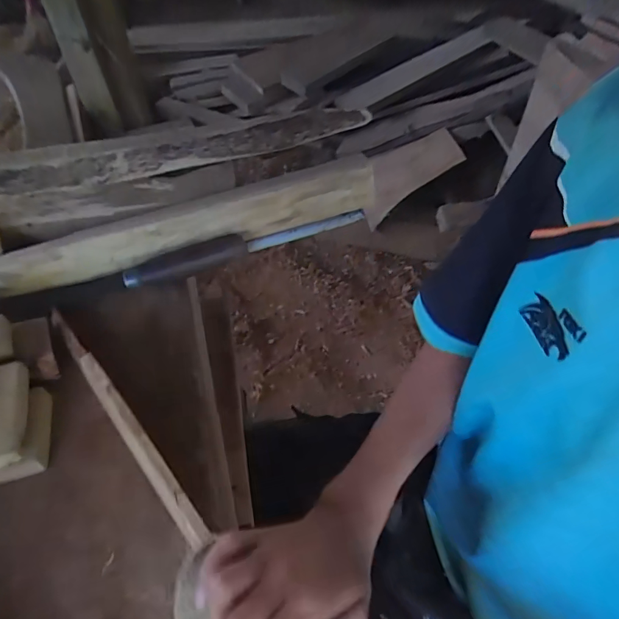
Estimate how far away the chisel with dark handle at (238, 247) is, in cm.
47.7
